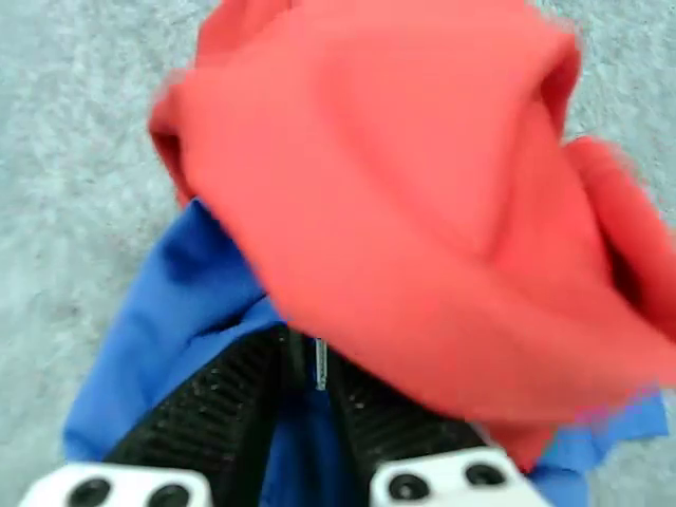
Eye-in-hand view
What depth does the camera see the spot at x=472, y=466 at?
7.4 cm.
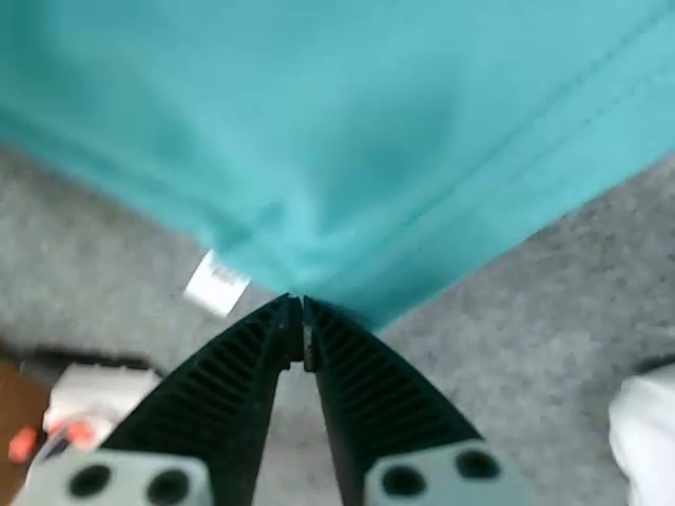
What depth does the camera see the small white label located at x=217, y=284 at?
18.0 cm.
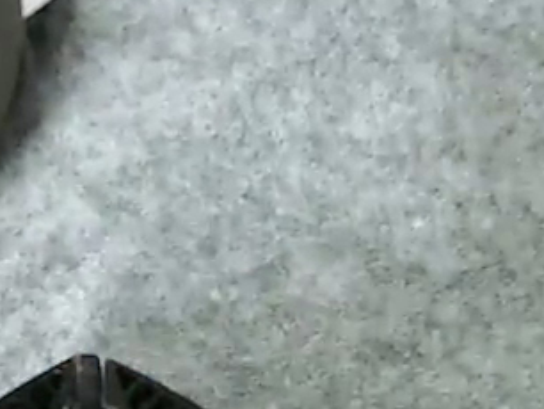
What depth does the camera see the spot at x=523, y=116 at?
13.4 cm.
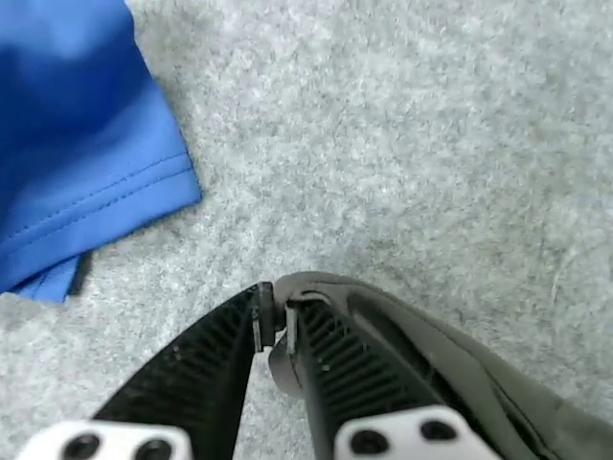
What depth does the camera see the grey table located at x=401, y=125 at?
17.3 cm.
